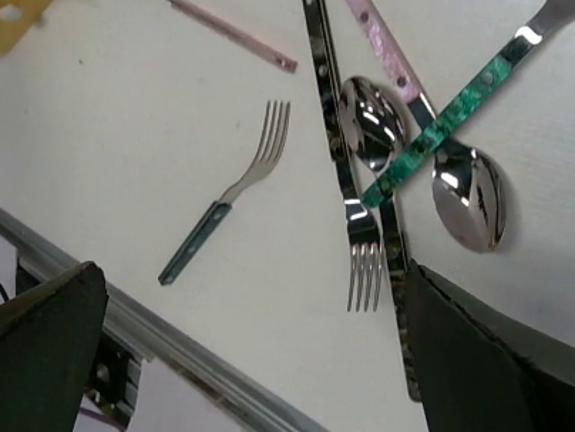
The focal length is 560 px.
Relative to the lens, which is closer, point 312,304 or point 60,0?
point 312,304

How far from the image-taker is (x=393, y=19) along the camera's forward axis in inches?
13.02

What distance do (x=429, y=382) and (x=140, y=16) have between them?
0.418m

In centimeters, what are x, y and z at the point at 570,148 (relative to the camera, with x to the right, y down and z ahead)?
(14.6, -3.5, 29.0)

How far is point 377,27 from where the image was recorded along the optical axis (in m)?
0.330

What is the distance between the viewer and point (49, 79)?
55.4cm

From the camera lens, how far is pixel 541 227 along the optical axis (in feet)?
1.004

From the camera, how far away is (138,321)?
55.1 cm

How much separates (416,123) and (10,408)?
27.6 centimetres

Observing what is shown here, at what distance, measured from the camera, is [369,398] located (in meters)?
0.399

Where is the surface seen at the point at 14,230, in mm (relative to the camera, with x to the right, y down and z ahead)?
(-331, 17, 668)

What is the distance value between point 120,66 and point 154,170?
0.317 feet

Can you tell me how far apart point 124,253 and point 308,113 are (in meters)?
0.256

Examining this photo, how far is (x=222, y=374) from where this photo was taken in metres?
0.492

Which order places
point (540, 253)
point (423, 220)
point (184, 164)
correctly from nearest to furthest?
point (540, 253), point (423, 220), point (184, 164)

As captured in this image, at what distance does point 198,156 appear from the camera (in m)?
0.451

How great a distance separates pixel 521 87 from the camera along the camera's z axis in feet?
0.975

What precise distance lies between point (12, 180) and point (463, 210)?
53.7cm

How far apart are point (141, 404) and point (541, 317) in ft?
1.342

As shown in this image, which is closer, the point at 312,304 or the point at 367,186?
the point at 367,186

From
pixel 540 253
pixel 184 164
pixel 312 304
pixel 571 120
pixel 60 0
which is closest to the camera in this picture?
pixel 571 120

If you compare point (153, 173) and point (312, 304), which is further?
point (153, 173)

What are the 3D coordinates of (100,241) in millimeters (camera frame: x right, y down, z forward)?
(-189, 26, 559)
